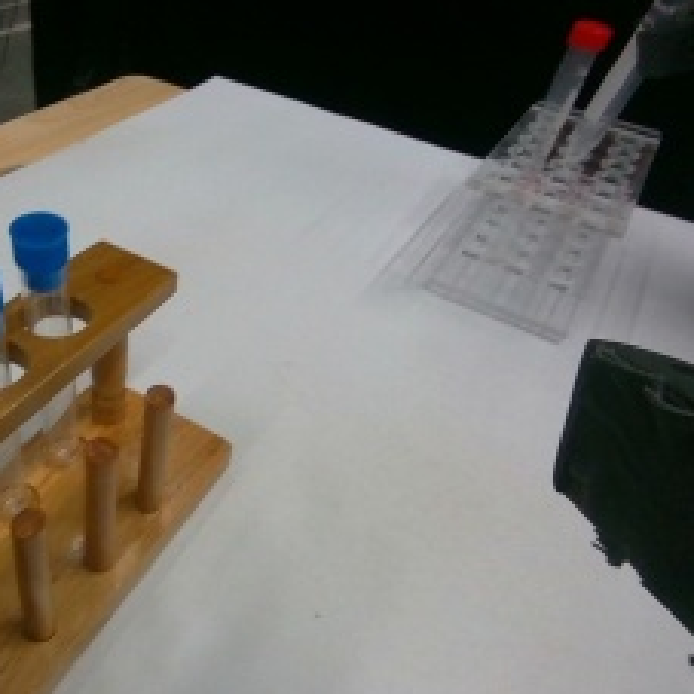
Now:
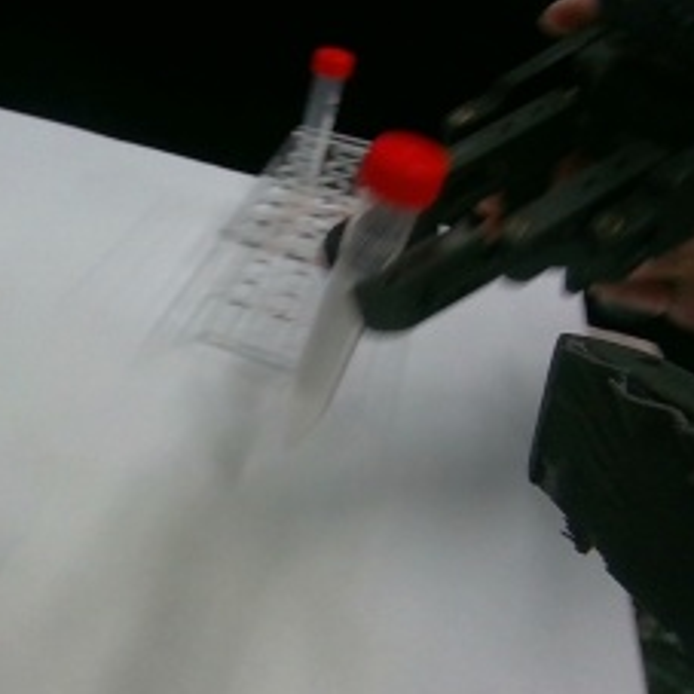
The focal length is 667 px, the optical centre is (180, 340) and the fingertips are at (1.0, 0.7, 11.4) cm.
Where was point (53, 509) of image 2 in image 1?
[296, 403]
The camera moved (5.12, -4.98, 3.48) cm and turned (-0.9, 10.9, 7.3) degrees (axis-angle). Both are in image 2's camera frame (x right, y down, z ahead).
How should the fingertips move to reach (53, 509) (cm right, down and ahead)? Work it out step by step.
Same point in image 1: (296, 403)
Lens distortion: small
Corrected for the turn = (296, 403) rotated by (0.9, -10.9, -7.3) degrees = (174, 385)
Shift in y = 385 - 509 = -124 px
Pixels from centre = 385 - 340 = 45 px
Depth = (focal length * move down - pixels from centre * move ahead) / shift = (667 * (-4.98) - 45 * 3.48) / (-124) = (-3321.66 - 156.6) / (-124) = -3478.26 / (-124) = 28.1 cm
Right of the camera = (x - centre x) * depth / focal length = (53 - 180) * 28.1 / 667 = -5.4 cm
Down from the camera = (y - centre y) * depth / focal length = (509 - 340) * 28.1 / 667 = 7.1 cm
From the fingertips = (right, down, depth) - fingertips = (-5.4, 7.1, 28.1) - (1.0, 0.7, 11.4) = (-6.4, 6.4, 16.7) cm
Is that point where the fingertips would close? no
